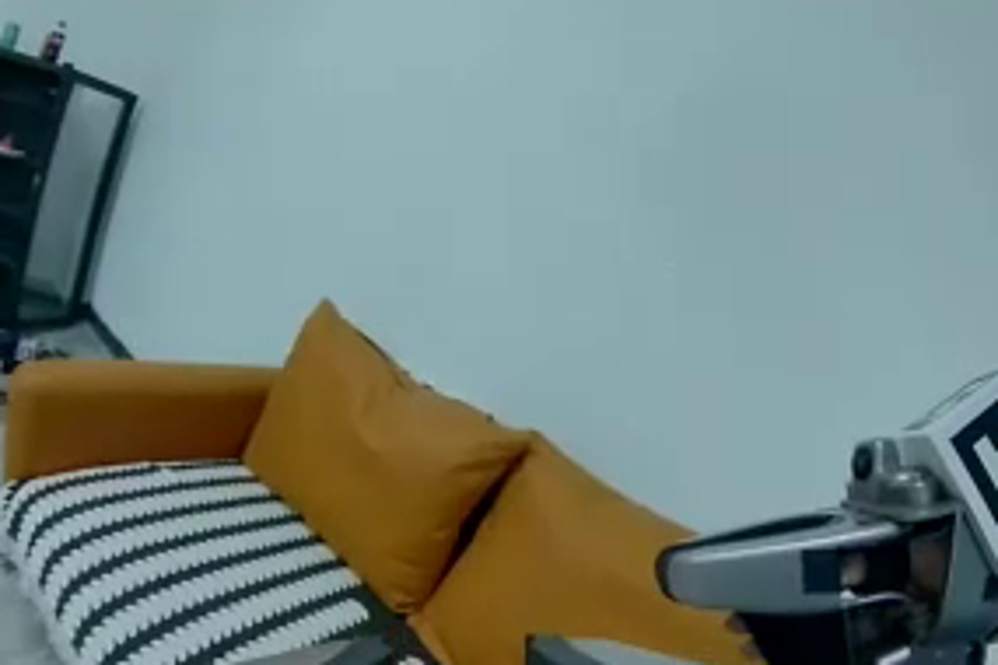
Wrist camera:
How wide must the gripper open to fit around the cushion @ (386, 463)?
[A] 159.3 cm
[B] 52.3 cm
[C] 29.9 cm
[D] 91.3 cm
[C]
